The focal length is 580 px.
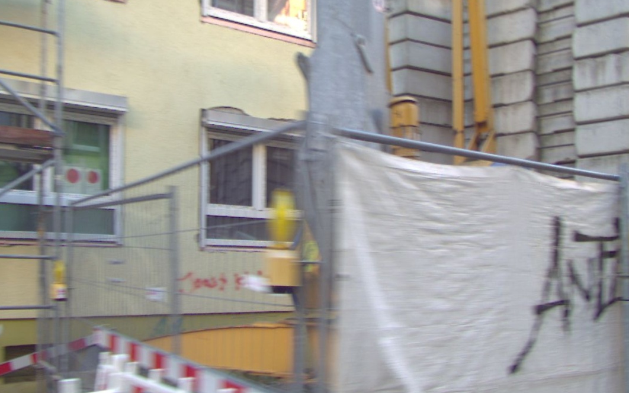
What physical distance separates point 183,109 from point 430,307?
540 cm

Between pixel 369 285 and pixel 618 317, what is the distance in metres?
1.48

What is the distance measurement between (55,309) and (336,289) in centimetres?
430

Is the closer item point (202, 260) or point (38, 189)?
point (38, 189)

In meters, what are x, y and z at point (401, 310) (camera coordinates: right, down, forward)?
(0.32, 0.41, 2.22)

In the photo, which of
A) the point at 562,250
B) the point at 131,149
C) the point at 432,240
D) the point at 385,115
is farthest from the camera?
the point at 131,149

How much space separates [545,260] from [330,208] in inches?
48.5

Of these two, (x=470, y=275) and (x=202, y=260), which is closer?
(x=470, y=275)

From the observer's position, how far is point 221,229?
7.33 m

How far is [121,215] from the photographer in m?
6.47

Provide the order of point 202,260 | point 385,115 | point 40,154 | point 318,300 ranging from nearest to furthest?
point 318,300 < point 385,115 < point 40,154 < point 202,260

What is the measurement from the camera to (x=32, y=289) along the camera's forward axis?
5748 millimetres

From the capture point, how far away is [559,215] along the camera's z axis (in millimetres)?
2856

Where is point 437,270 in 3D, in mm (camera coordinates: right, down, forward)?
(473, 283, 2364)

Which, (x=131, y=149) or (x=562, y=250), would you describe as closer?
(x=562, y=250)

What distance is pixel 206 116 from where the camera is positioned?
281 inches

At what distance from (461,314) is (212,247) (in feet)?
16.8

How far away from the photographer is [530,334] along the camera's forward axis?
8.70ft

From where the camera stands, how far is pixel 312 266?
1959 millimetres

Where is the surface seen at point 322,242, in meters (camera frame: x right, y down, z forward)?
(0.02, 0.15, 2.00)

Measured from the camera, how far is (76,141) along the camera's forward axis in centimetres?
652

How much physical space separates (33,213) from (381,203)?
478 centimetres

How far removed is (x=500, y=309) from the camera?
8.38 feet
